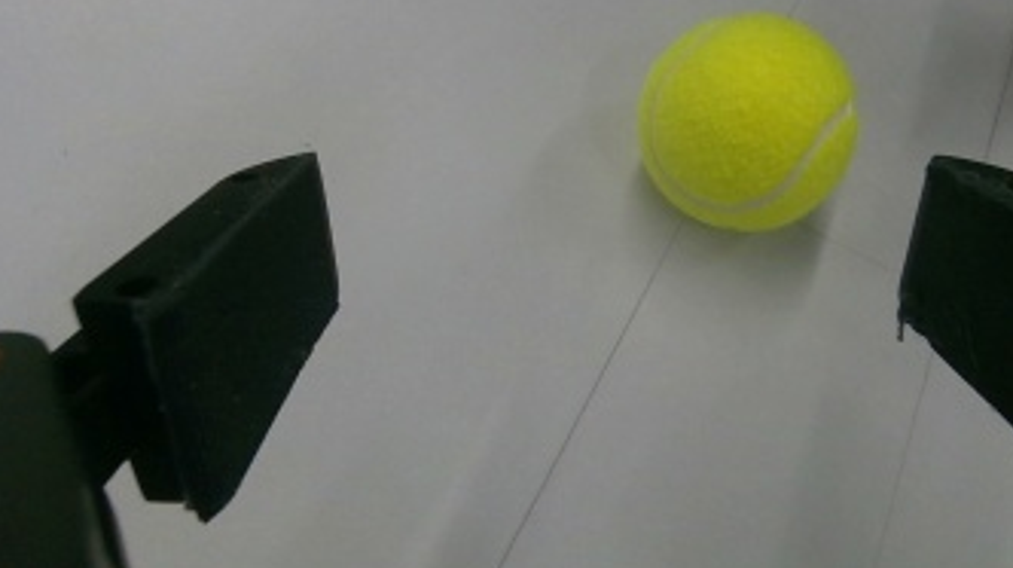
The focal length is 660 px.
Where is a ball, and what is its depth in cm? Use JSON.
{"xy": [752, 120], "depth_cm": 17.7}
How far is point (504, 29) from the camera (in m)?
0.260
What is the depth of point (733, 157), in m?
0.181
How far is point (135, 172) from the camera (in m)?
0.211
